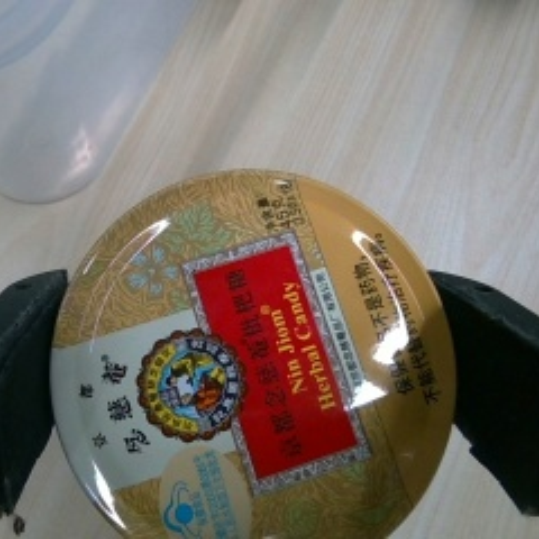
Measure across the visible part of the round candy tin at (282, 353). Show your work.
True size ≈ 6.6 cm
Endpoints: (55, 353), (452, 353)
Size in the image = 452 - 55 = 397 px
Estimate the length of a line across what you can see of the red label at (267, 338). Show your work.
True size ≈ 3.4 cm
Endpoints: (242, 260), (307, 461)
Size in the image = √((307 - 242)² + (461 - 260)²) = 211 px
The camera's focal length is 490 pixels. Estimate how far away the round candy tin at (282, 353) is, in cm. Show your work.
Depth = focal length × true size / size in the image = 490 × 6.6 / 397 = 8.1 cm
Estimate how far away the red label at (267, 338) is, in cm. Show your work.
Depth = focal length × true size / size in the image = 490 × 3.4 / 211 = 7.9 cm
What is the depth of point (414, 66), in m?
0.229
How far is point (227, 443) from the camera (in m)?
0.077
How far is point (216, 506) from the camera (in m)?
0.076
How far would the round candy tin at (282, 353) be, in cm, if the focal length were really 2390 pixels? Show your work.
Depth = focal length × true size / size in the image = 2390 × 6.6 / 397 = 39.7 cm
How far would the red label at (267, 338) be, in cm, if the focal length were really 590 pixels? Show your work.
Depth = focal length × true size / size in the image = 590 × 3.4 / 211 = 9.5 cm
